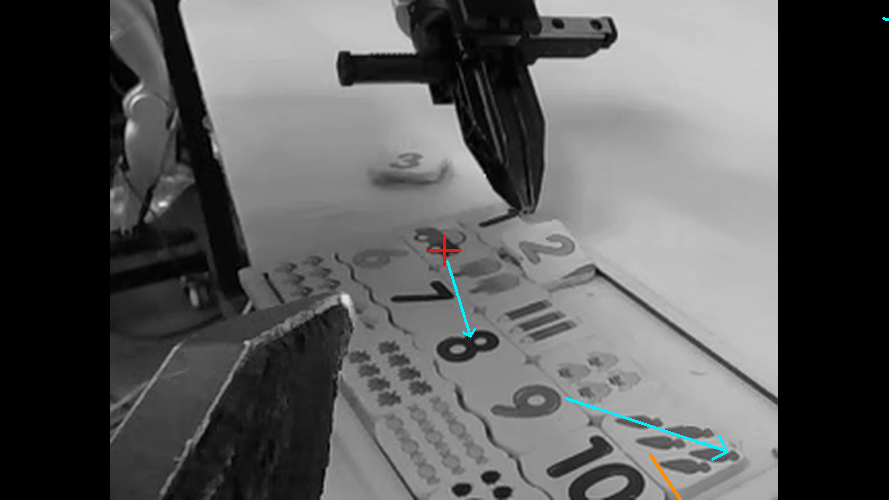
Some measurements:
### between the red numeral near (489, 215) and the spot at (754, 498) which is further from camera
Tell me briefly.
The red numeral near (489, 215) is the farther one.

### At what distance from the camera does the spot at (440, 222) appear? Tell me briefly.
Depth: 13.8 in.

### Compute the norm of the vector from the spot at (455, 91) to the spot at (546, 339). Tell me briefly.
~5.2 in

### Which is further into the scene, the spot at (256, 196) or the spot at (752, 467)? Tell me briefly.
That would be the spot at (256, 196).

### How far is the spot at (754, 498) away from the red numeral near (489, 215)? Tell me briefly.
It's about 7.1 in.

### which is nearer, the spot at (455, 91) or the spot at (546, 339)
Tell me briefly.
That would be the spot at (546, 339).

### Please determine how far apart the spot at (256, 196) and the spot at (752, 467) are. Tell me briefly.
That's roughly 10.8 in.

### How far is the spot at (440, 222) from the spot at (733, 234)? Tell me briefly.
Close to 5.0 in.

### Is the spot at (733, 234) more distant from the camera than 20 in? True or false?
false

